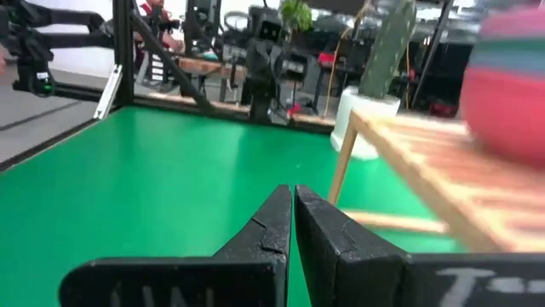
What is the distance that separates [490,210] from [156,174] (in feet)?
1.406

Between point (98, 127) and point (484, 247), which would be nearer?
point (484, 247)

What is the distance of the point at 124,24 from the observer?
0.674m

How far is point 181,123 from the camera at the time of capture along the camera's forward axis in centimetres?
69.7

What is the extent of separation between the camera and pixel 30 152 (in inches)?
18.04

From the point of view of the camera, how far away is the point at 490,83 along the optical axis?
23.1 centimetres

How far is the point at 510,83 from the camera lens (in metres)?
0.216

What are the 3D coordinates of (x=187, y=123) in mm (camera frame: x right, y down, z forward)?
(-204, -81, 704)

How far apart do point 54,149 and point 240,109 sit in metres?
0.452

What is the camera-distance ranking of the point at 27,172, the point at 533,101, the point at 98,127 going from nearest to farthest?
the point at 533,101 → the point at 27,172 → the point at 98,127

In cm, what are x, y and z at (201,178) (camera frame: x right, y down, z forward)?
(-11.2, 3.9, 46.3)

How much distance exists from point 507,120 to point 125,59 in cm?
77.2

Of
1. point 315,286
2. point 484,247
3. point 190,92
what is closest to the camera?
point 315,286

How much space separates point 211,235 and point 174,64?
21.79 inches

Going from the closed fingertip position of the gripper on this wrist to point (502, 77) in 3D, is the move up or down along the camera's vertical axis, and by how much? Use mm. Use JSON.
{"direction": "up", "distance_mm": 81}

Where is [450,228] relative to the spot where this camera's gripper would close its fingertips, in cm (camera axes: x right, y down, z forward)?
(9.6, 2.4, 5.3)

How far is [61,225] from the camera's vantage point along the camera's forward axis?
317 mm

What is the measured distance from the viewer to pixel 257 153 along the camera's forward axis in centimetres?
59.8

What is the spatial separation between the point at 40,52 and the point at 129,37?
0.228 m

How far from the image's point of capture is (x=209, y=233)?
343mm

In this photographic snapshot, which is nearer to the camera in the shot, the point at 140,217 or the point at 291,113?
the point at 140,217

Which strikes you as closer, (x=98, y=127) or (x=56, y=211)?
(x=56, y=211)

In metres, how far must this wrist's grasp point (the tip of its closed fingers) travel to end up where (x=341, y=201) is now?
0.376

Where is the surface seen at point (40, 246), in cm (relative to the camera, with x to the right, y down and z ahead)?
(-23.7, 9.4, 28.6)

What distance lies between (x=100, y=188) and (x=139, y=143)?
174 millimetres

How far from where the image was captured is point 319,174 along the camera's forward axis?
54.6 cm

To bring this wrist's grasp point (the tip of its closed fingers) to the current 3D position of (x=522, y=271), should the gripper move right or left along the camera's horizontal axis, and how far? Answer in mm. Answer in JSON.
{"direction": "right", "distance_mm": 23}
